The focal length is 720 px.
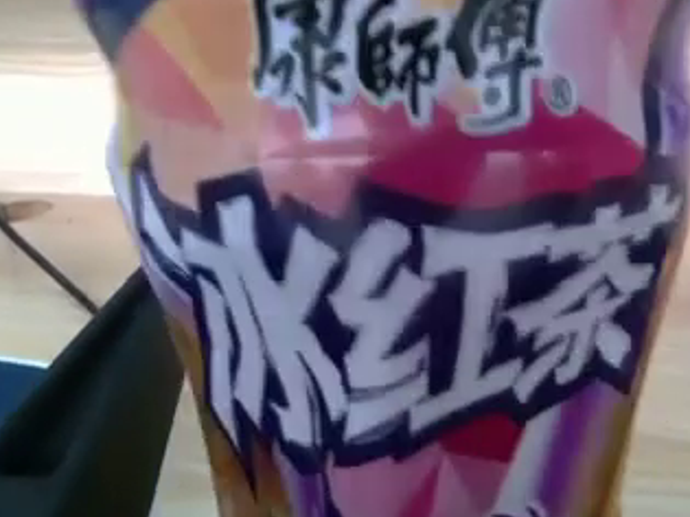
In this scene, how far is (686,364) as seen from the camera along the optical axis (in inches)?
10.09

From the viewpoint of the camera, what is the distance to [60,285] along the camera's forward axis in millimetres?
391

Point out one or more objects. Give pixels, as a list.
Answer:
- tea bottle (399, 290)

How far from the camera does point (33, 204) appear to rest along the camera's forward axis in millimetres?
527

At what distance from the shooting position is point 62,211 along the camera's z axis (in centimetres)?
51.1

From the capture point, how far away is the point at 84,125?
20.63 inches

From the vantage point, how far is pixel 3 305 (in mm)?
374

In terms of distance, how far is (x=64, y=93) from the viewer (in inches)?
20.37

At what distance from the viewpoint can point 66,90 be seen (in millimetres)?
516
